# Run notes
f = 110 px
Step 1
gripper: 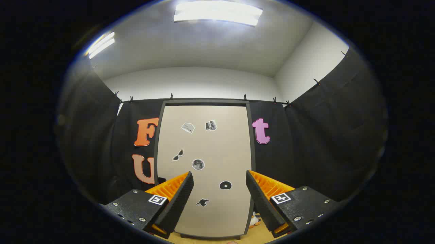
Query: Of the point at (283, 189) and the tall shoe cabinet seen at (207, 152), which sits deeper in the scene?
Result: The tall shoe cabinet seen at (207, 152), I'd say.
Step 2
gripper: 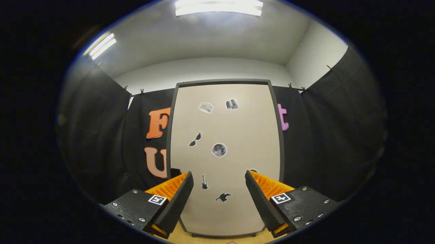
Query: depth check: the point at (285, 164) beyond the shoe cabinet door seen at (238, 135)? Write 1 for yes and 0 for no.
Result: 1
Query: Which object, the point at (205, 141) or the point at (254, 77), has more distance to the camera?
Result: That would be the point at (254, 77).
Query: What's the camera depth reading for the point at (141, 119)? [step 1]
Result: It's roughly 95.0 cm from the lens.
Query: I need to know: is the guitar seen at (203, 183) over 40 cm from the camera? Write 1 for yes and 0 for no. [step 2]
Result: 0
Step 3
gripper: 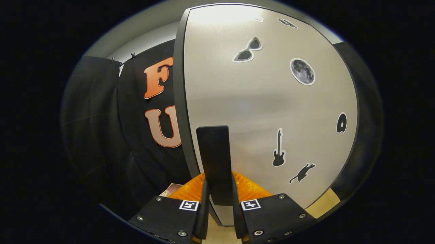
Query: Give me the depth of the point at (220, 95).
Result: Estimated at 13.0 cm.
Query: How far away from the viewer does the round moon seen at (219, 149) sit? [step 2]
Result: Looks like 32.8 cm.
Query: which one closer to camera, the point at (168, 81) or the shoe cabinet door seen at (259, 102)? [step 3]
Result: The shoe cabinet door seen at (259, 102) is closer.
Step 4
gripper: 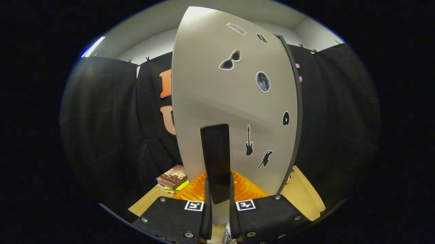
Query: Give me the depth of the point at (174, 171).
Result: I'd say 25.2 cm.
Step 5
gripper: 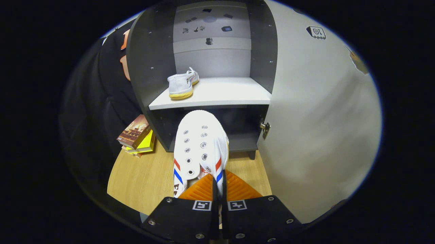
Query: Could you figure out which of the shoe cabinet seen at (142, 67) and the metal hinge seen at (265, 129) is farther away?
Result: The metal hinge.
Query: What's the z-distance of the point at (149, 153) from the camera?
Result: Approximately 47.9 cm.
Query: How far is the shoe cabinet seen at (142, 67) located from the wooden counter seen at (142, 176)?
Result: Looks like 49.3 cm.
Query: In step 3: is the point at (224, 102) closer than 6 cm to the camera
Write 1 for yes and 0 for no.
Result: 0
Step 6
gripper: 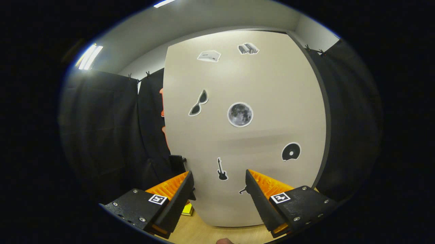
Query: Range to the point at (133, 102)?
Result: 67.3 cm or so.
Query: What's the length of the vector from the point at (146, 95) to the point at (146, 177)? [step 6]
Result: Best guess: 72.8 cm.
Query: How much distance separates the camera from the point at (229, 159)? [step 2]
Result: I'd estimate 31.7 cm.
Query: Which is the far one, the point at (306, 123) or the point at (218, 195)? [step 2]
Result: The point at (306, 123), I'd say.
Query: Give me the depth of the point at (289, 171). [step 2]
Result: Approximately 73.7 cm.
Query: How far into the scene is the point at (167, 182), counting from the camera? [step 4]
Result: Roughly 20.8 cm.
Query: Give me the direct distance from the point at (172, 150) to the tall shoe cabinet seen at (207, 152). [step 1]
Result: It comes to 13.0 cm.
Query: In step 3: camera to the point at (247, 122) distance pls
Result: About 13.5 cm.
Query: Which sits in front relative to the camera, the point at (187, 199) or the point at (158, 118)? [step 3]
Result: It looks like the point at (187, 199) is nearer.
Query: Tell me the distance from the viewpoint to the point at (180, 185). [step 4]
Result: The camera is 21.9 cm from the point at (180, 185).
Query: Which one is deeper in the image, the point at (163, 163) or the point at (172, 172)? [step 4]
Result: The point at (163, 163) is the more distant one.
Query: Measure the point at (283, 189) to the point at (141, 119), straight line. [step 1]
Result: My estimate is 125.2 cm.
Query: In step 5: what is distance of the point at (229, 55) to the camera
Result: About 37.9 cm.
